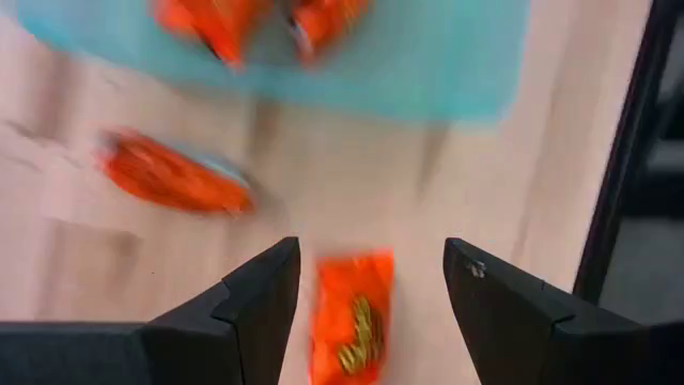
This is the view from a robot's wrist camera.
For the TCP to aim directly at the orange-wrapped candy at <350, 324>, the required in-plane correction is 0.007 metres to the left and 0.075 metres down.
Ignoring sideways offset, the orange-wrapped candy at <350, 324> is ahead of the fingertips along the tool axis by 0.057 metres.
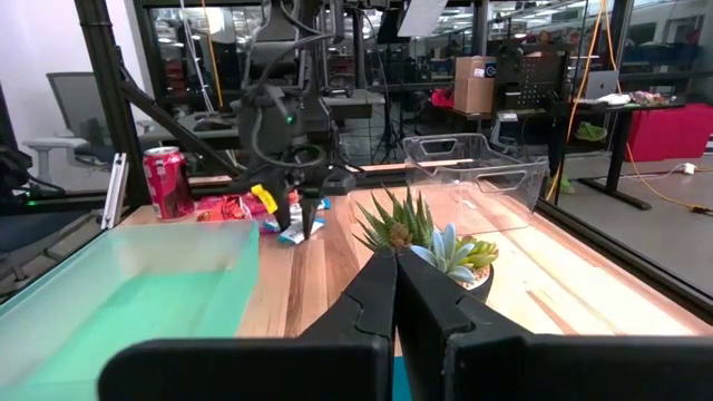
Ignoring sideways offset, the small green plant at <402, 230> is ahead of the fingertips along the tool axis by 0.209 metres.
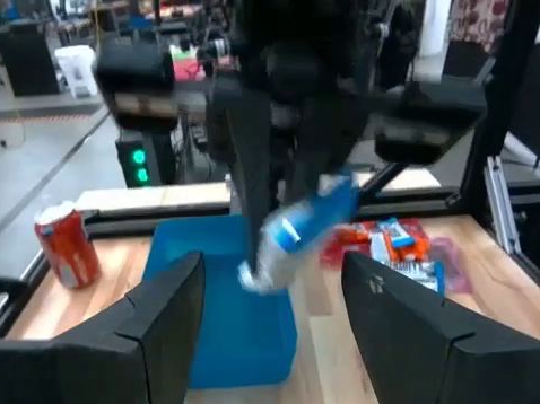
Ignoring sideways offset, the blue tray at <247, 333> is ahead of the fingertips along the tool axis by 0.287 metres.
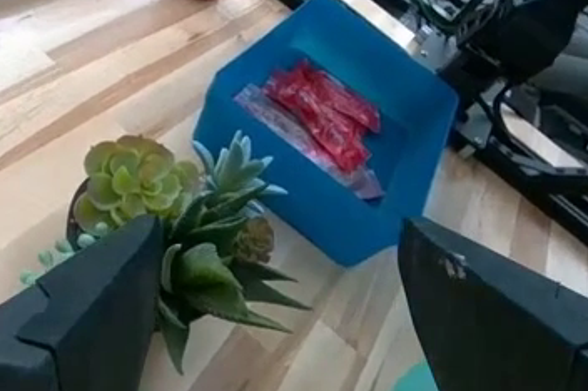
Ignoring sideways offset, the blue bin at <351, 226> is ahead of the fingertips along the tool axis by 0.256 metres.
